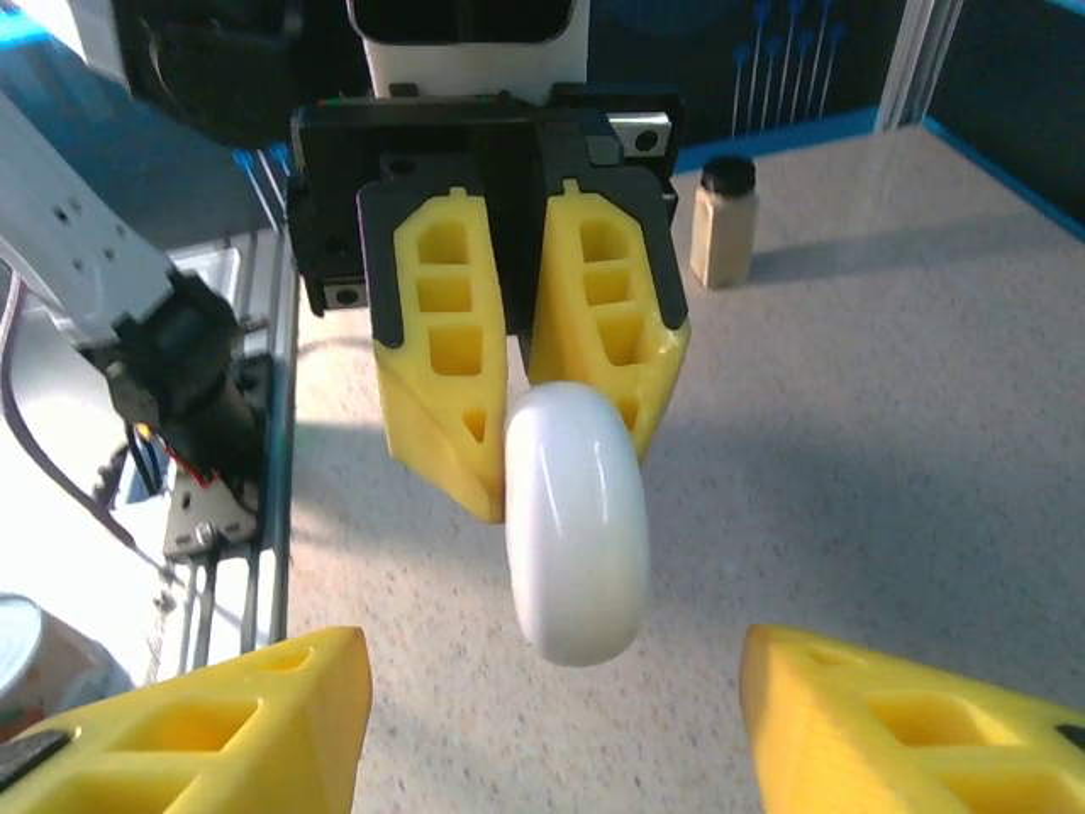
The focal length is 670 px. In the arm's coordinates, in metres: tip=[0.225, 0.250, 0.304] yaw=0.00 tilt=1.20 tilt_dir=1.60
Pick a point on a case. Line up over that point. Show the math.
Case: at (577, 518)
Where the gripper would land: below the picture
Error right in the picture ~ 0.005 m
Error up in the picture ~ 0.018 m
Picture right, in the arm's axes = (cos(yaw), sin(yaw)) = (cos(0.00), sin(0.00)) = (1.000, 0.000)
Picture up, in the arm's axes = (-sin(yaw), cos(yaw)) = (0.000, 1.000)
Move = error right * picture right + error up * picture up = 0.005 * (1.000, 0.000) + 0.018 * (0.000, 1.000) = (0.005, 0.018) m
New position = tip + move = (0.225, 0.250) + (0.005, 0.018) = (0.230, 0.268) m
Distance to move = sqrt(0.005**2 + 0.018**2) = 0.019 m
Lined up to begin with (within 0.02 m)? 0.019 < 0.02, so yes
